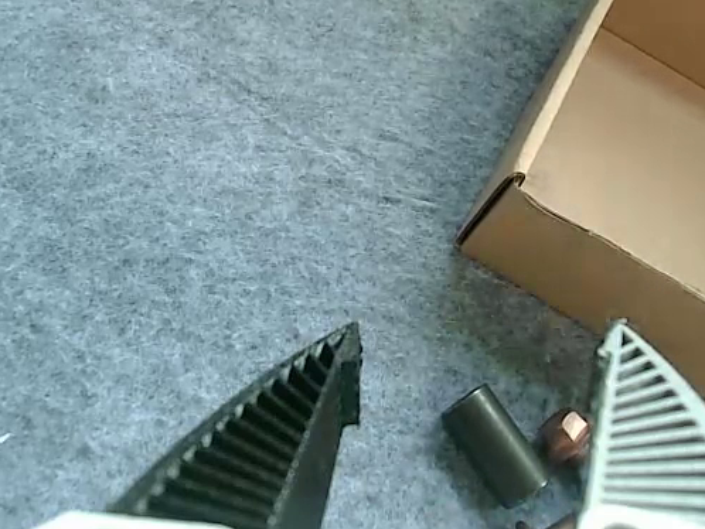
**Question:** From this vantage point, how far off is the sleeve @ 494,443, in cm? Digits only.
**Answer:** 19.0

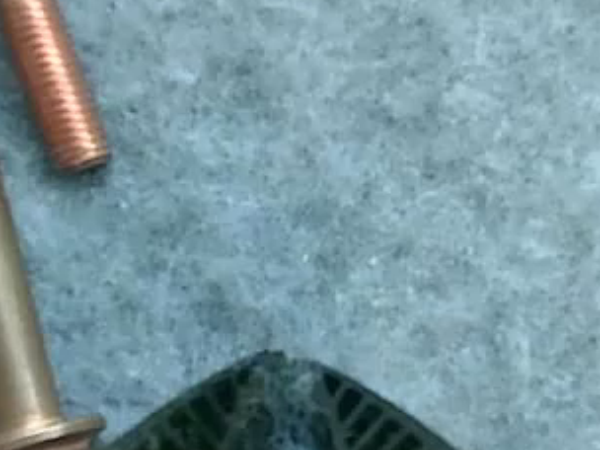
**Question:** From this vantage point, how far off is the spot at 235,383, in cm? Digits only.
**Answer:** 11.6

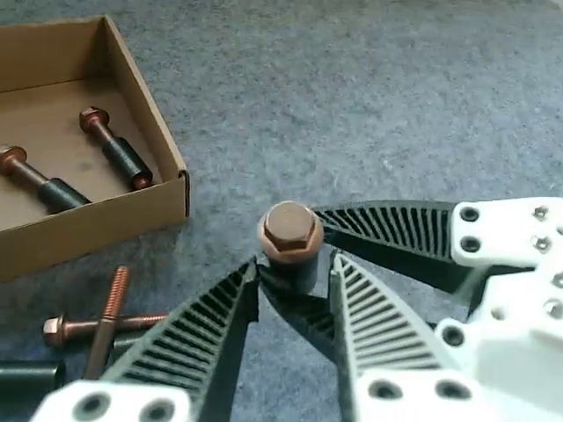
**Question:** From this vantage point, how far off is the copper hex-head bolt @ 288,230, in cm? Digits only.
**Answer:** 11.4

